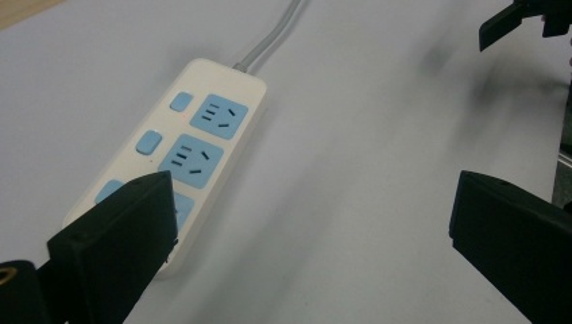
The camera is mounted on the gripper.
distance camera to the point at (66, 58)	26.5 centimetres.
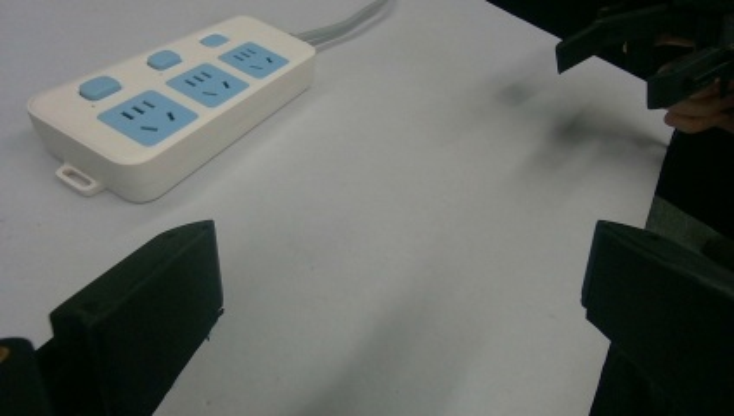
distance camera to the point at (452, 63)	38.4 centimetres.
